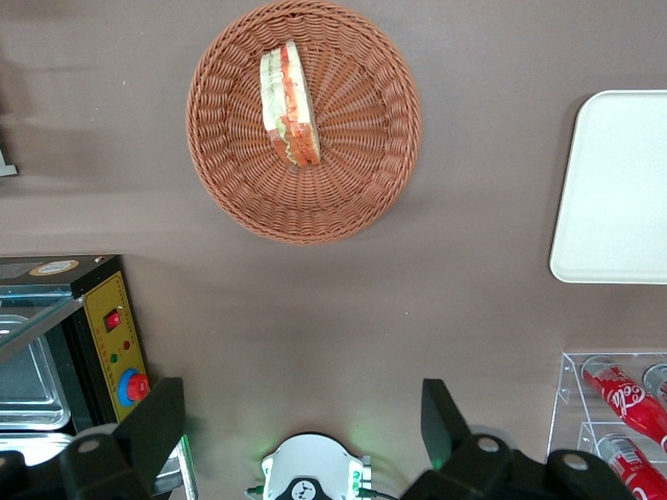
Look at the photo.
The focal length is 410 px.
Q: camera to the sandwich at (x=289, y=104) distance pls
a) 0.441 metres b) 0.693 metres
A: a
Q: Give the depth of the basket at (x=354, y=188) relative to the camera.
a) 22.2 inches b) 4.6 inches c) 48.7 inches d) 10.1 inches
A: a
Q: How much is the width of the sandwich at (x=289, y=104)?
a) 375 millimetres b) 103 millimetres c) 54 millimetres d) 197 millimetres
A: c
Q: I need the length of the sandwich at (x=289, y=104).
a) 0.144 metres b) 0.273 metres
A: a
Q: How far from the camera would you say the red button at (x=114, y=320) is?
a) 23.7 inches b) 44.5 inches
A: a
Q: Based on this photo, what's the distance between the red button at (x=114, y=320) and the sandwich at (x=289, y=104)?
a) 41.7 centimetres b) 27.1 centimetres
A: a
